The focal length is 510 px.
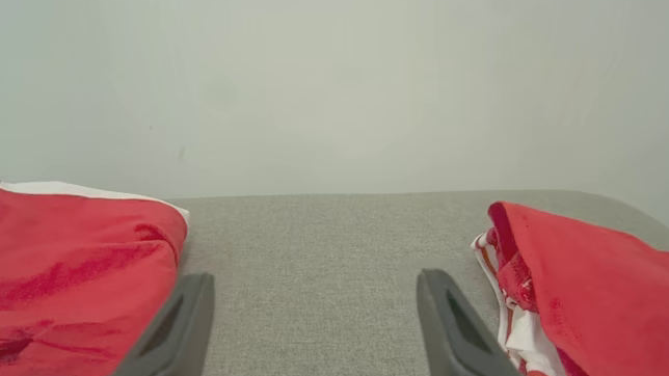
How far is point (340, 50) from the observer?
0.636 m

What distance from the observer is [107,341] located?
9.19 inches

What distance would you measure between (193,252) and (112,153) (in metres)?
0.352

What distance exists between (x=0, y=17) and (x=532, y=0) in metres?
0.606

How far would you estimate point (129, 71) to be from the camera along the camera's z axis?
24.93 inches

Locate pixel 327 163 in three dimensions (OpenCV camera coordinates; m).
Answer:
(-0.009, -0.031, 0.681)

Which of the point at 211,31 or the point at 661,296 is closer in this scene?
the point at 661,296

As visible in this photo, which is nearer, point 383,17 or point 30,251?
point 30,251

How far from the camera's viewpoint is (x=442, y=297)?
0.100 meters

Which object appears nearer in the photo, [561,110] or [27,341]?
[27,341]

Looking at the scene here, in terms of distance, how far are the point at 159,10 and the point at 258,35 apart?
0.370 feet

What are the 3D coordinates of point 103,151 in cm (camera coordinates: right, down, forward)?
(-29.3, -4.6, 66.2)

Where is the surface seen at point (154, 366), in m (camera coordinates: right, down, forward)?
(-0.029, 0.029, 0.080)

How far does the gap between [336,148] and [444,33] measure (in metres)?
0.184

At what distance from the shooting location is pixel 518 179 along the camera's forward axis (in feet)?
2.288

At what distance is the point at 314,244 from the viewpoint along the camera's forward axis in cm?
38.8

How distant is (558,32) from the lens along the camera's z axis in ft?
2.097

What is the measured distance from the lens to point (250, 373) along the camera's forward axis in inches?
10.08

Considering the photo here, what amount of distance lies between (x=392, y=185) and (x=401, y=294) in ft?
1.241

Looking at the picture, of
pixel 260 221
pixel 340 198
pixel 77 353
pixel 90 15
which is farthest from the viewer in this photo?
pixel 90 15

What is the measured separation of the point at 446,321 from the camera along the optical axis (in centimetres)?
9.3

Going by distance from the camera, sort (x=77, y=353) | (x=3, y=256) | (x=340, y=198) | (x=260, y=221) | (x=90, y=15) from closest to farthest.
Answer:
(x=77, y=353) < (x=3, y=256) < (x=260, y=221) < (x=340, y=198) < (x=90, y=15)

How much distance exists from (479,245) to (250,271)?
160 mm
